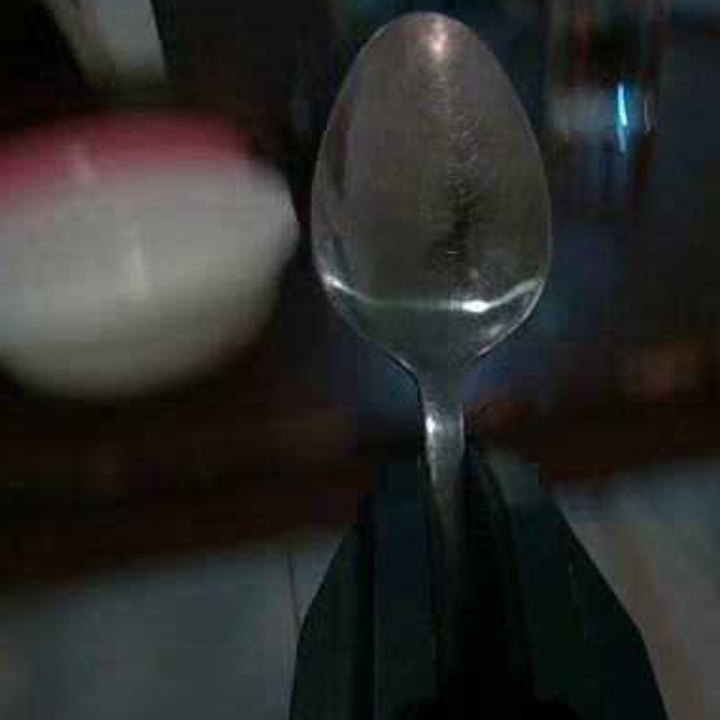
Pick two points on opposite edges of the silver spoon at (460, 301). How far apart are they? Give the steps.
Physical size ~ 3.4 cm
Edge pixels: (331, 301), (535, 301)
Size in the image = 535 - 331 = 204 px
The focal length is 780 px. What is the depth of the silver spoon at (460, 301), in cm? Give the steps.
Depth = focal length * physical size / size in the image = 780 * 3.4 / 204 = 13.0 cm
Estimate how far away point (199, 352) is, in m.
0.30
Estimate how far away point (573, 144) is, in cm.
47.6
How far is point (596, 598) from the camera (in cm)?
7.6
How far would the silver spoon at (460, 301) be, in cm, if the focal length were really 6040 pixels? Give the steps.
Depth = focal length * physical size / size in the image = 6040 * 3.4 / 204 = 100.7 cm
